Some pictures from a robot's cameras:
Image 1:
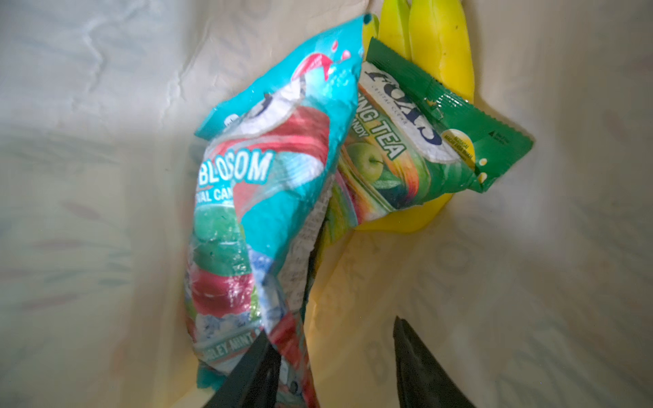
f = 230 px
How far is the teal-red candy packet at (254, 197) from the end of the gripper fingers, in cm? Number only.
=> 6.0
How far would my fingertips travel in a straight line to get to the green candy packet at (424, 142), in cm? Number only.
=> 10.4
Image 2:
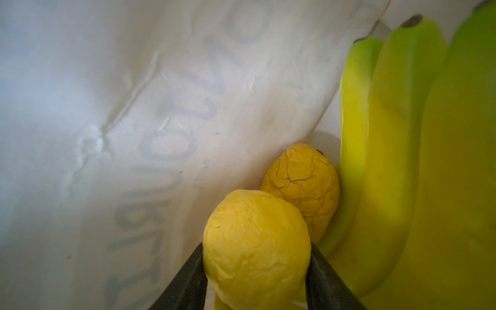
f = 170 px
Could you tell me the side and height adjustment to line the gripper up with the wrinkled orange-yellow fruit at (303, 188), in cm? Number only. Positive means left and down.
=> -2.8, -2.7
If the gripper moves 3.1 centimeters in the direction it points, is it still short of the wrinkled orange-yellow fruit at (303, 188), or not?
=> No.
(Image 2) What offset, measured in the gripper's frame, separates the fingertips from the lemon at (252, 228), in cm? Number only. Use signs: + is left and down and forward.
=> +0.0, -2.9, -1.1
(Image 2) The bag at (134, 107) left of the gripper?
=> Yes.
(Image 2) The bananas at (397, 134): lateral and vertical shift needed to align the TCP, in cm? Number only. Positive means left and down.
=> -6.4, -5.9
